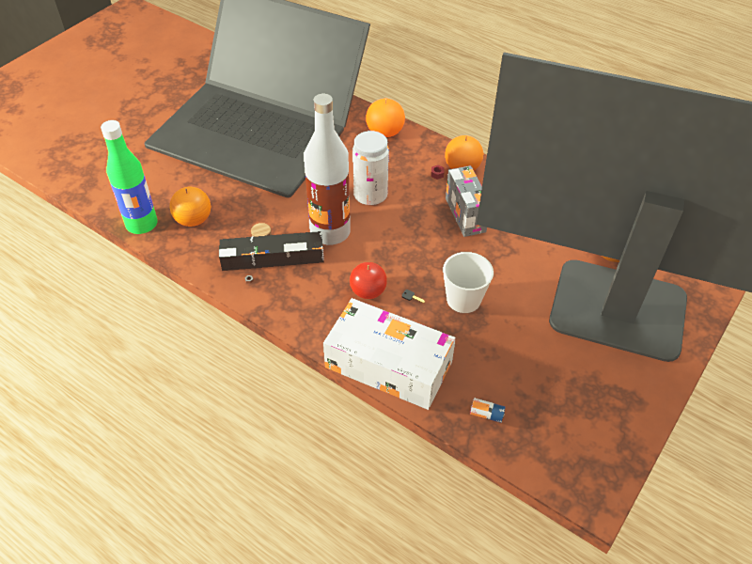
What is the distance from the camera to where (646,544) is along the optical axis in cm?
168.8

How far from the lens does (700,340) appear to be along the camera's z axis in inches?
51.21

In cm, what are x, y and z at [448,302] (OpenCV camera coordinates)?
(12.6, 3.5, 133.7)

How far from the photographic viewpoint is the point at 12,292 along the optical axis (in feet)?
6.981

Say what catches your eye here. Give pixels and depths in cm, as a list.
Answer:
- cup [466, 276]: 135.2 cm

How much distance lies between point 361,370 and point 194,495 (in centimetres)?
74.9

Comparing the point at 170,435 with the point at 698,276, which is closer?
the point at 698,276

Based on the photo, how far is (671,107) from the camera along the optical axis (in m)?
1.018

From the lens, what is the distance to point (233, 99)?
1.693 metres

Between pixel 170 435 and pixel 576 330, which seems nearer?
pixel 576 330

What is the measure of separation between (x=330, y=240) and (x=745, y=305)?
1.308 m

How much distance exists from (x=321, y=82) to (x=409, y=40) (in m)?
1.406

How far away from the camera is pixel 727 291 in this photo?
1.369m

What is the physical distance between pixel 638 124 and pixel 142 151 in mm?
1006

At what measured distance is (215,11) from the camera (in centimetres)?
304.8

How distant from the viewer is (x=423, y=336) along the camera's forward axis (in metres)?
1.215

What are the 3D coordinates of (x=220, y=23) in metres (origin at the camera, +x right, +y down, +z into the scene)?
(-0.341, -0.566, 1.689)

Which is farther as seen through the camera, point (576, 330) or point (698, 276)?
point (576, 330)
